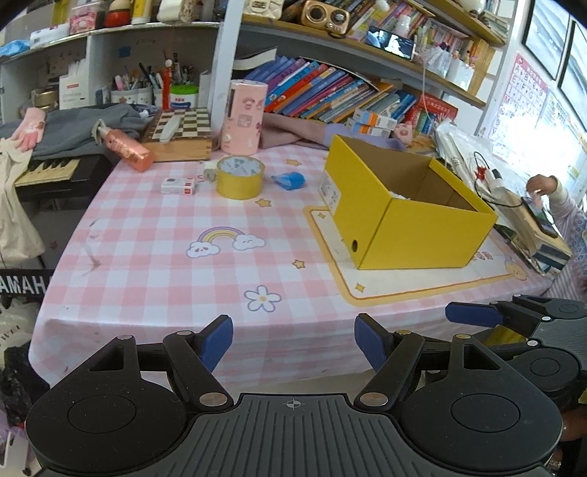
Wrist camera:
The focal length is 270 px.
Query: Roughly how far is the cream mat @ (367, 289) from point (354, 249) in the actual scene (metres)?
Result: 0.062
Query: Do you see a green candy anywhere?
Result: No
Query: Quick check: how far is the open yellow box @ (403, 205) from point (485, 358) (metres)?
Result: 0.242
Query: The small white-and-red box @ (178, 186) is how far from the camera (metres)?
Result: 0.391
